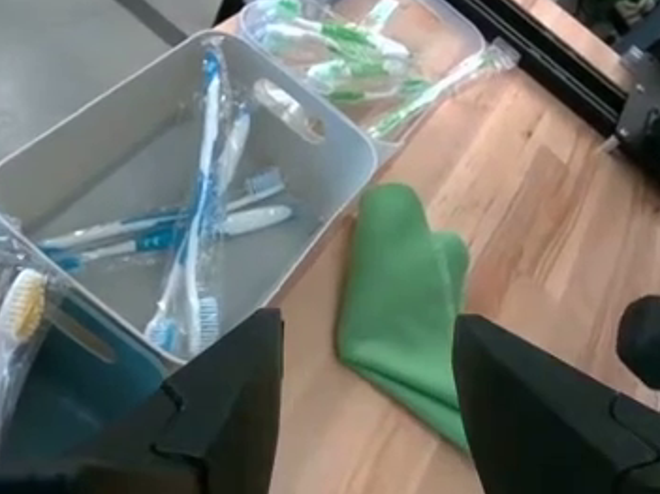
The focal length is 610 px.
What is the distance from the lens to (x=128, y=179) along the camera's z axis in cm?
37.9

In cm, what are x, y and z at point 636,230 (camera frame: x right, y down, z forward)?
(30.3, -1.7, 60.9)

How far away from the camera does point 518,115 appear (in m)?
0.620

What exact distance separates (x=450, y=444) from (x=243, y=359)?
1.128ft

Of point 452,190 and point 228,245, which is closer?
point 228,245

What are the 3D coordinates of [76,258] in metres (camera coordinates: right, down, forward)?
(-0.140, 0.006, 0.331)

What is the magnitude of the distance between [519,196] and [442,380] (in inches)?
8.93

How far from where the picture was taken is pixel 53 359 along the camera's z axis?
0.943 feet

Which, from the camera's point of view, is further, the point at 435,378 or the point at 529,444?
the point at 435,378

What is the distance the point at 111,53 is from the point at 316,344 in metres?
1.420

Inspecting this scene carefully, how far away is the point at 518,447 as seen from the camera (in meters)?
0.080

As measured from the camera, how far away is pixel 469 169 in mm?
543

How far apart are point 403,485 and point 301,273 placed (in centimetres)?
14.4

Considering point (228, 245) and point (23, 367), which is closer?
point (23, 367)

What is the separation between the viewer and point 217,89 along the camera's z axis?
366mm

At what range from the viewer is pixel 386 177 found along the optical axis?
49.6cm

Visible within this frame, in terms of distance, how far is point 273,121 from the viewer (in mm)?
394

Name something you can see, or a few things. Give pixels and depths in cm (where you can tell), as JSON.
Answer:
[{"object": "clear bin", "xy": [450, 15]}, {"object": "dark bin", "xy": [98, 397], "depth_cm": 29.3}]
